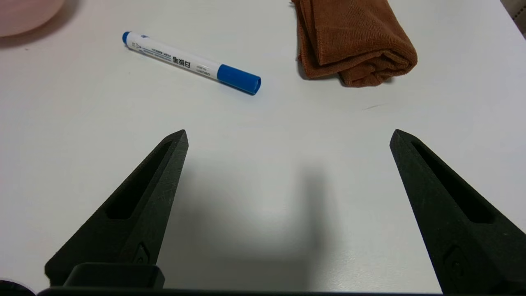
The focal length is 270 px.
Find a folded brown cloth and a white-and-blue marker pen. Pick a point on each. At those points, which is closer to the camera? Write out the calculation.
Folded brown cloth: at (354, 39), depth ~ 22.2 cm
White-and-blue marker pen: at (191, 63), depth ~ 24.6 cm
Comparison: 22.2 < 24.6
Closer to the camera: folded brown cloth
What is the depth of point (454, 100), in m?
0.260
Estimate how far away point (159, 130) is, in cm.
22.1
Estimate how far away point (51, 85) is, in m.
0.238
